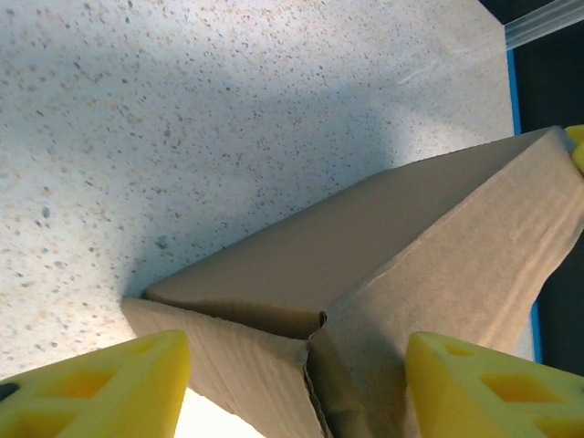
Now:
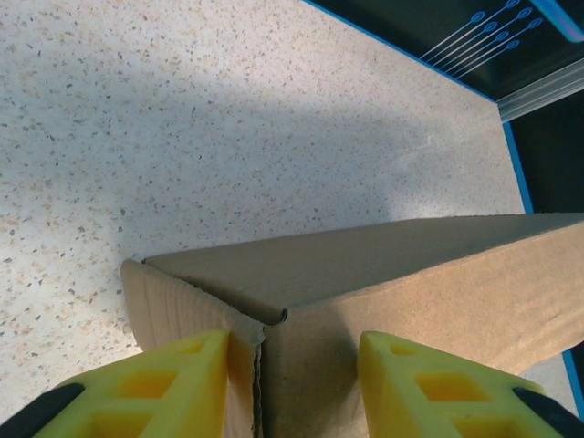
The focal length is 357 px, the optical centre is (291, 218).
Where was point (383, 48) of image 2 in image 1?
out of view
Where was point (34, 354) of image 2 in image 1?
[39, 111]
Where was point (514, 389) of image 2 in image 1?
on the gripper
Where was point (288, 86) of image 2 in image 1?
out of view
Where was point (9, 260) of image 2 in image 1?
[10, 10]
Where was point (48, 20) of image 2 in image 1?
out of view
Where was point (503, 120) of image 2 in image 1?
[508, 46]
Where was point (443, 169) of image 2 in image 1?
[443, 70]
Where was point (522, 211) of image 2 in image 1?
[511, 135]
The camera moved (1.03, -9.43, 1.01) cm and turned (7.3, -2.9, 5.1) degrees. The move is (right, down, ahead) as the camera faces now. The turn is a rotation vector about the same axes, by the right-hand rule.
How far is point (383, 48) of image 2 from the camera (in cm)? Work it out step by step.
Same point in image 1: out of view, so can't triangulate
Depth ≈ 48.6 cm
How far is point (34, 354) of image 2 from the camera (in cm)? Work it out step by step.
Same point in image 1: (39, 111)
Lens distortion: small
Without the rotation = (39, 111) rotated by (-7.3, 2.9, -5.1) degrees = (65, 182)
Parallax in y = 182 − 354 = -172 px
Pixels from centre = 182 − 218 = -36 px
Depth = (focal length × move down − pixels from centre × move ahead) / parallax = (357 × (-9.43) − (-36) × 1.01) / (-172) = (-3366.51 − (-36.36)) / (-172) = -3330.15 / (-172) = 19.4 cm
